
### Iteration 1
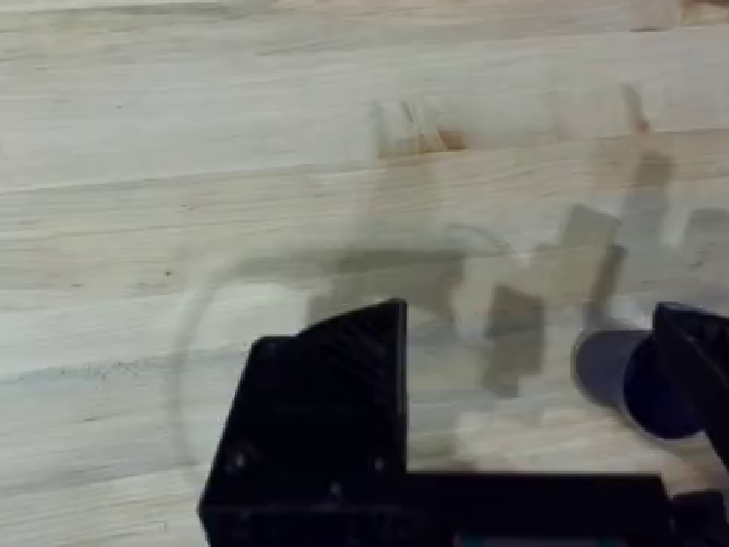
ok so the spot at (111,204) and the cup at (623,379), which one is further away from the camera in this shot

The spot at (111,204)

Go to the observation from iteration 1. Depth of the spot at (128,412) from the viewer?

~17.7 inches


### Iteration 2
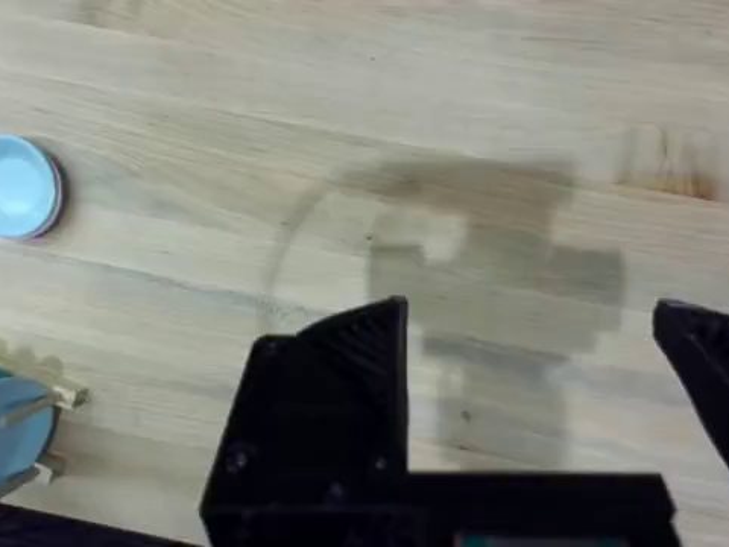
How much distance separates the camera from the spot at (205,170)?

~18.0 inches

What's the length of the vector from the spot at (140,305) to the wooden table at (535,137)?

~13.7 inches


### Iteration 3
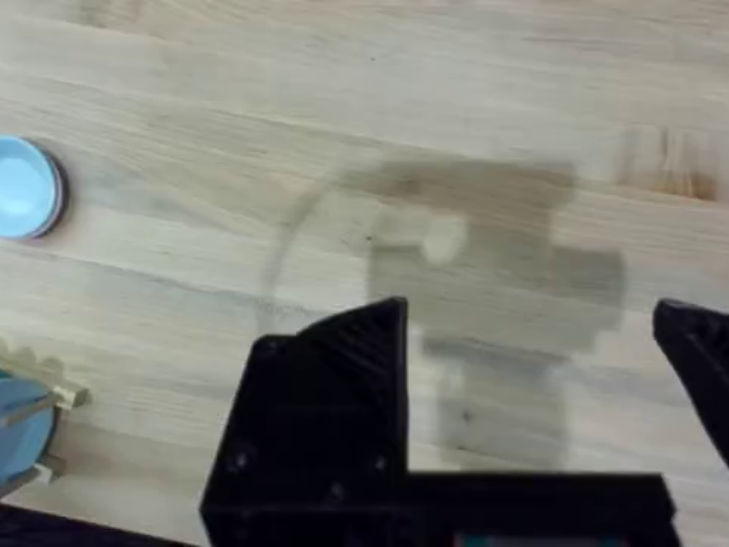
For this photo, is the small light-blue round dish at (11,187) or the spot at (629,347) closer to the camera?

The spot at (629,347)

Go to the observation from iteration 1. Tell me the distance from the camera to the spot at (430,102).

~18.4 inches

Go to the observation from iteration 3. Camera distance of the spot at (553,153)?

~16.3 inches

